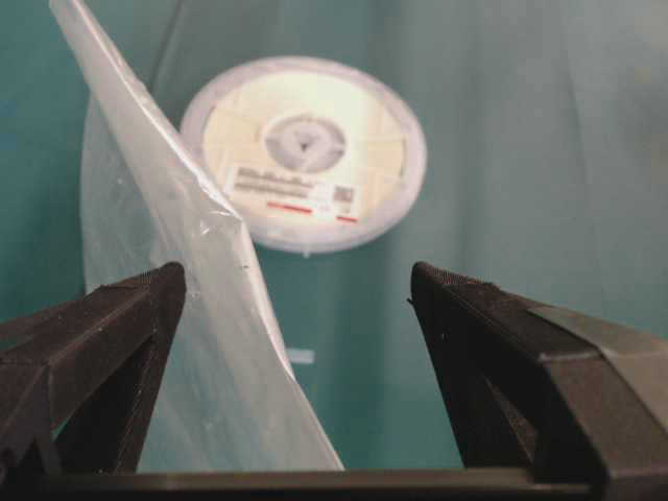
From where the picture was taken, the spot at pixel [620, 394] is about 7.9 centimetres away.
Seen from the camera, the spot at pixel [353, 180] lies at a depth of 43.9 centimetres.
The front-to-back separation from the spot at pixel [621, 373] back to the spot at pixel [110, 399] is 4.3 centimetres.
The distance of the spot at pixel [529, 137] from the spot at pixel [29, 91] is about 35.8 centimetres.
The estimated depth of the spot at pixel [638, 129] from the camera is 50.4 centimetres.
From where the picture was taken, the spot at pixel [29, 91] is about 45.9 centimetres away.
